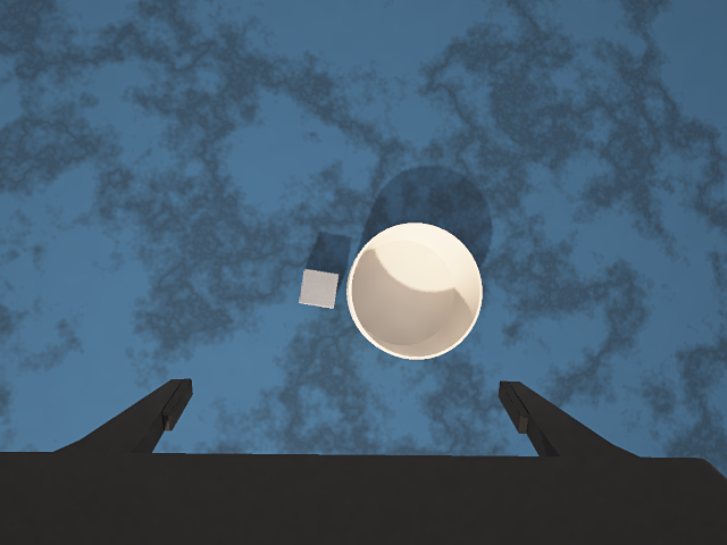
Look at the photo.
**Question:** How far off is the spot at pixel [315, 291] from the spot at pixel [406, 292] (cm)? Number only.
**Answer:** 6

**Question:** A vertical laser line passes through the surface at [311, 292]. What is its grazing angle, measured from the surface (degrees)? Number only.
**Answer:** 90

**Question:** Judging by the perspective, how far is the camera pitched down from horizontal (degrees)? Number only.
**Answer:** 80

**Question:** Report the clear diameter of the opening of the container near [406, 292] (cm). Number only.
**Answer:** 8

